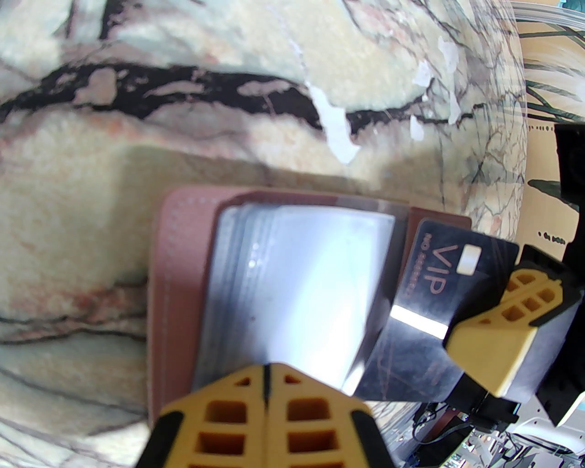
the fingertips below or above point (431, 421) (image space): above
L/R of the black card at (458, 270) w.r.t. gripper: right
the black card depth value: 9.6 cm
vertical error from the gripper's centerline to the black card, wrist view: up 2.3 cm
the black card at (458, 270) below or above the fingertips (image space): above
